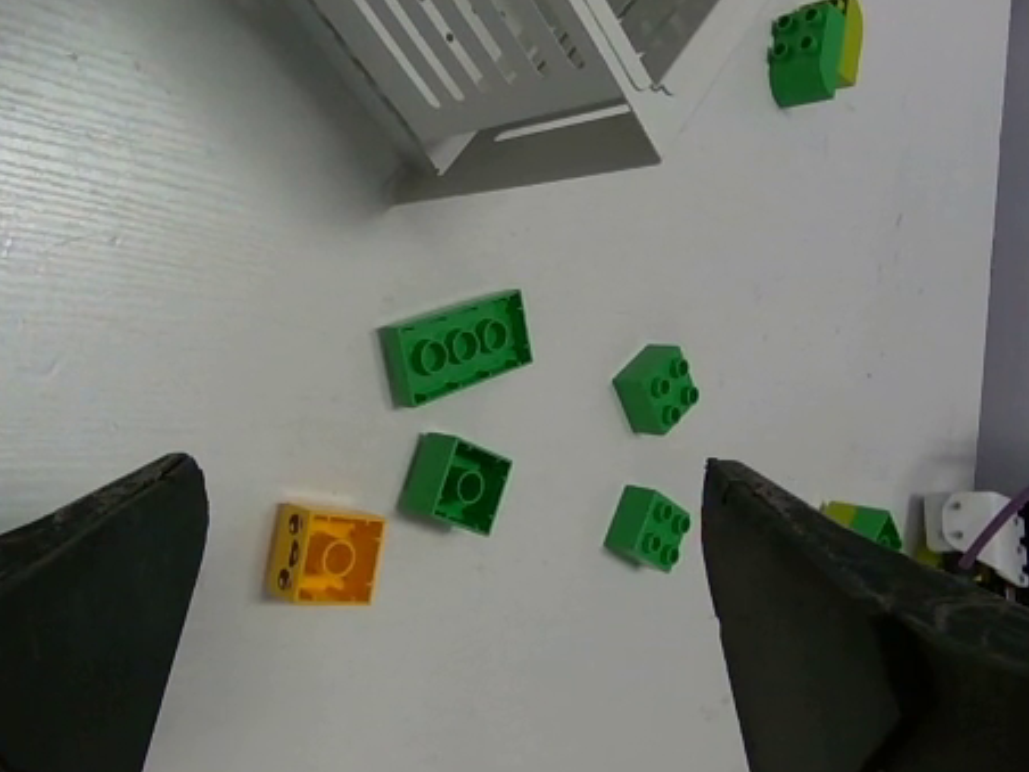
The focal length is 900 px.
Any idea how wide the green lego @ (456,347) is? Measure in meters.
About 0.032 meters.

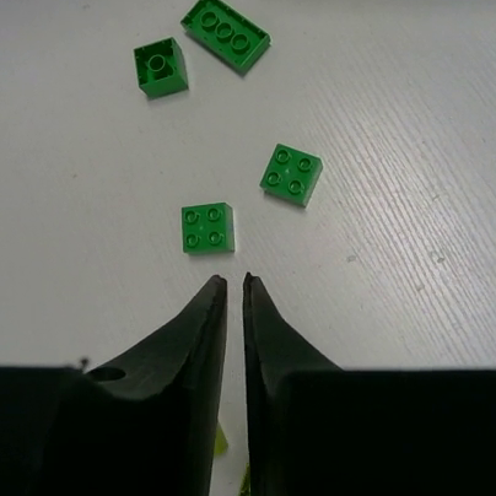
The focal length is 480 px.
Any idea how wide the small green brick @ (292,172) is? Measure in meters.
About 0.034 meters.

